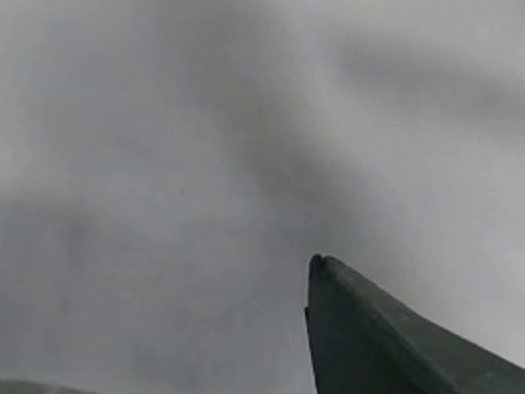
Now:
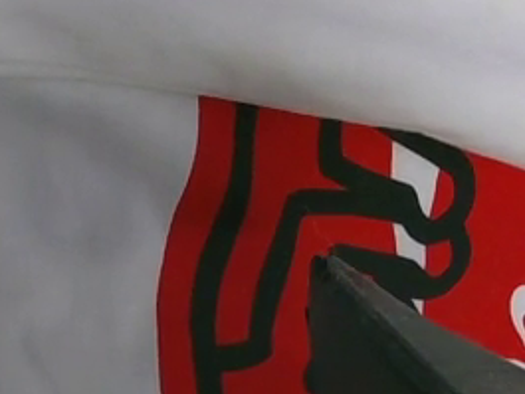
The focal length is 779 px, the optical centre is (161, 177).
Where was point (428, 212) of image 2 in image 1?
out of view
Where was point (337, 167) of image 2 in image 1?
out of view
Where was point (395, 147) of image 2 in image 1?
out of view
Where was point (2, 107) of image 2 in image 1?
out of view
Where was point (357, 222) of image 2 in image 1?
out of view
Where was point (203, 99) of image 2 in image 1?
out of view
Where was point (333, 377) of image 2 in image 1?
on the gripper
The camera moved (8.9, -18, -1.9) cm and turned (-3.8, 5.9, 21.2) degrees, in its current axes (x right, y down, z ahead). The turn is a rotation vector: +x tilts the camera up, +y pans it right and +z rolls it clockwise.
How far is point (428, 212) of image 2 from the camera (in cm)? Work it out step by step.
Match in image 1: out of view, so can't triangulate
Depth ≈ 22.5 cm
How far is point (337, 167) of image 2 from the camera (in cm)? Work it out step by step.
Match in image 1: out of view, so can't triangulate
Depth ≈ 21.1 cm
